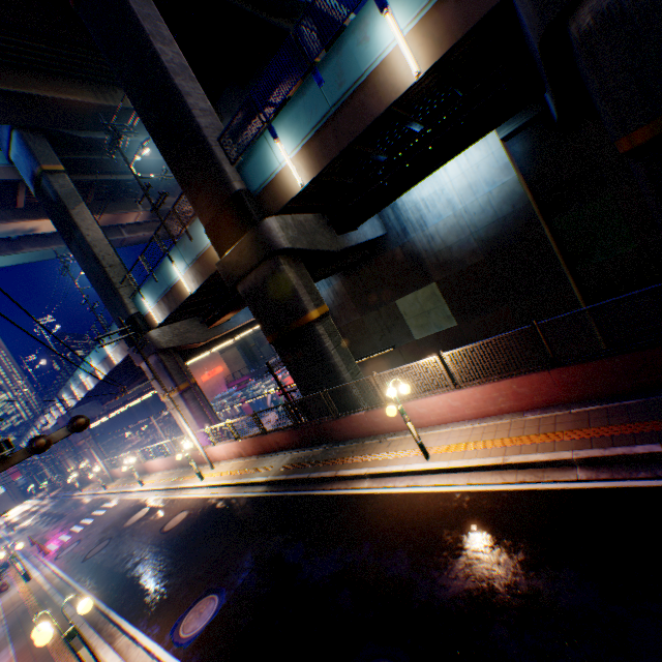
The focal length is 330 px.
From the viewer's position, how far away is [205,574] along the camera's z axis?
1002 centimetres

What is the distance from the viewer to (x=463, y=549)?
20.6ft

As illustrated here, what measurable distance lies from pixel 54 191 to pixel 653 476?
30983 millimetres

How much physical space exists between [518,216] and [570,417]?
40.8ft

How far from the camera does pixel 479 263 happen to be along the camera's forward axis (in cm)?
1845

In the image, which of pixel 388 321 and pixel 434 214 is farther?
pixel 388 321

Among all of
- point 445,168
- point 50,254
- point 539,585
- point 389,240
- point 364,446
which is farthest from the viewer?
point 50,254

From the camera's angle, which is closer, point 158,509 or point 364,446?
point 364,446

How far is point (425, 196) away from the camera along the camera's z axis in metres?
18.6

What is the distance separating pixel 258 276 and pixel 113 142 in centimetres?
1283

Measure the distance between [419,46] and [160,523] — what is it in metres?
21.3

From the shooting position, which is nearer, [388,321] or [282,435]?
[282,435]

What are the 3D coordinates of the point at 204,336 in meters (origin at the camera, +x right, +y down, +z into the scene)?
(-9.52, 0.43, 24.86)

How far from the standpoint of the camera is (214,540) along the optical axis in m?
11.7

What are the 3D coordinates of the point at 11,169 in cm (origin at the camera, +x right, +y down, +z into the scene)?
(-2404, -1220, 2494)

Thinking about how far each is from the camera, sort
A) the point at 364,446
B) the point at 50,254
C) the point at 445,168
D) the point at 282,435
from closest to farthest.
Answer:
the point at 364,446
the point at 282,435
the point at 445,168
the point at 50,254

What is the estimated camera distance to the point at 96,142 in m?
24.6

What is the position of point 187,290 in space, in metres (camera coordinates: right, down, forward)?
(-8.23, -2.35, 19.02)

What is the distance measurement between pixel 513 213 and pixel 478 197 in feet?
6.37

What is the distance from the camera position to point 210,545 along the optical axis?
11.5m

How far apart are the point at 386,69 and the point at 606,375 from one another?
1003 centimetres

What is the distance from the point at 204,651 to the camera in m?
7.31

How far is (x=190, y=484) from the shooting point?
60.9 feet
